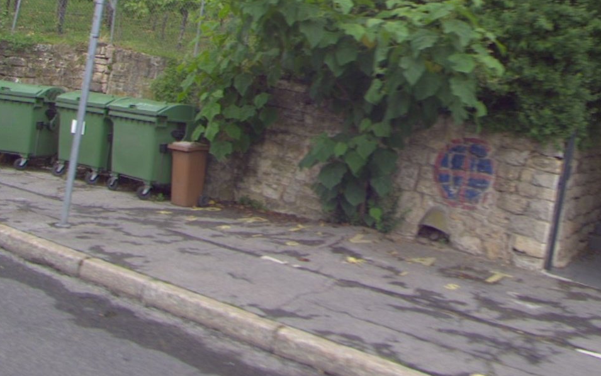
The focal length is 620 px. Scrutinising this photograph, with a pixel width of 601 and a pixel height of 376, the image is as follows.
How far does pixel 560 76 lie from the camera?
7030 millimetres

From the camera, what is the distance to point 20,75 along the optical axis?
1228 centimetres

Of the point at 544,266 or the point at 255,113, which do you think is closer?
the point at 544,266

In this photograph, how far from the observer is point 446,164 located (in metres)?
8.04

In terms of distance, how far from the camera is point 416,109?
6.59m

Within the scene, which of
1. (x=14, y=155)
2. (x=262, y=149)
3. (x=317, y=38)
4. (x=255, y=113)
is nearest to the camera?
(x=317, y=38)

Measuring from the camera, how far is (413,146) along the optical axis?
8308 millimetres

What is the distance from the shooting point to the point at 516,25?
6661mm

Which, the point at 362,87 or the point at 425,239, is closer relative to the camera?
the point at 362,87

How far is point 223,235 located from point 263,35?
2.41 metres

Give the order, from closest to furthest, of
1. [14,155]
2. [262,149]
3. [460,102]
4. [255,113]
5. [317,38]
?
1. [460,102]
2. [317,38]
3. [255,113]
4. [262,149]
5. [14,155]

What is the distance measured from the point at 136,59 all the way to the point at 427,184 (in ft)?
20.8

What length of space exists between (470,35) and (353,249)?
109 inches

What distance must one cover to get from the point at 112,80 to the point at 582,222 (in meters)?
8.75

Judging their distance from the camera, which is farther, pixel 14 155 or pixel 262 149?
pixel 14 155

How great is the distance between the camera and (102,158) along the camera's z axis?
10304 millimetres

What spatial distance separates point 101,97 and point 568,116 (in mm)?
8738

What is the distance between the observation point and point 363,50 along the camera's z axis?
7364mm

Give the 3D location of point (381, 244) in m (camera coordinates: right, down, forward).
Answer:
(1.05, 0.70, 8.05)

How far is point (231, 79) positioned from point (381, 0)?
278 centimetres

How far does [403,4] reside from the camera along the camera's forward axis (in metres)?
7.16

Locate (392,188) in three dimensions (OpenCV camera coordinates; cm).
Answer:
(126, 0, 840)

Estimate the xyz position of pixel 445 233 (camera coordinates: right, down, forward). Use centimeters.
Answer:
(188, 57, 799)
